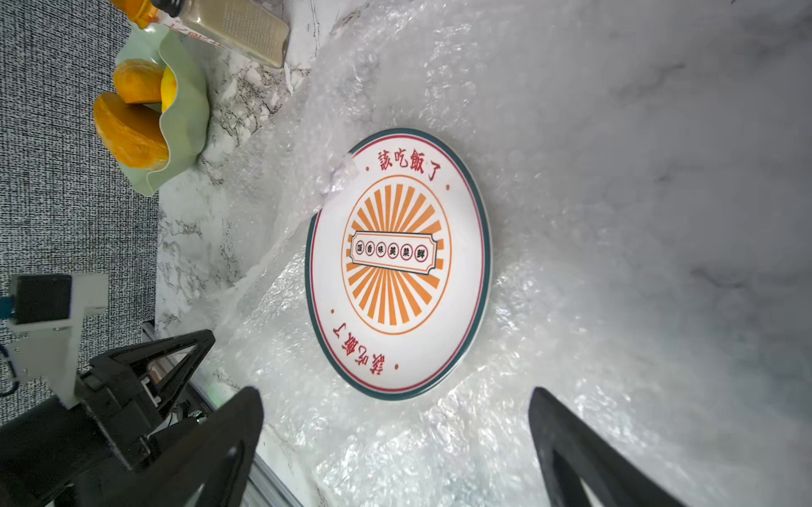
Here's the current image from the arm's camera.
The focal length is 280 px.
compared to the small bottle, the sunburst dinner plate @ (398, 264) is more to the right in this shot.
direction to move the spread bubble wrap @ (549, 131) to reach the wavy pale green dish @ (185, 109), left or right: left
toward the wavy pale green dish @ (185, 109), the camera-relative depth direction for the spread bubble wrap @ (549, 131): farther
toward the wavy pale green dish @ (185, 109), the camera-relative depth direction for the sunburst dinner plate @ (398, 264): farther
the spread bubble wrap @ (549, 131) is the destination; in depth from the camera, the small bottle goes closer
